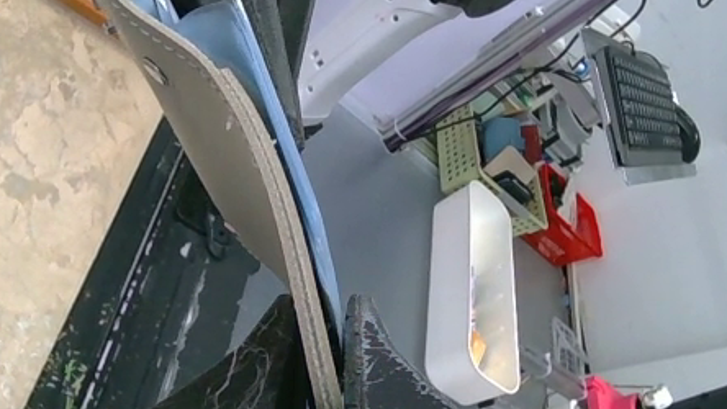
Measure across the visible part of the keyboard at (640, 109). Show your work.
True span ~ 15.1 cm
Edges: (630, 52), (650, 165)
Apparent span = sqrt((650 - 630)**2 + (165 - 52)**2) = 115 px
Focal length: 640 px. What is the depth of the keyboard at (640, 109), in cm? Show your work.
Distance from the camera = focal length * true span / apparent span = 640 * 15.1 / 115 = 84.0 cm
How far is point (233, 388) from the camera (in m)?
0.09
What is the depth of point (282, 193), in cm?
10.9
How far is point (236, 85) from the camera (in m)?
0.11
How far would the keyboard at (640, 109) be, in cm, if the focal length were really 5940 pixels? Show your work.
Distance from the camera = focal length * true span / apparent span = 5940 * 15.1 / 115 = 779.9 cm
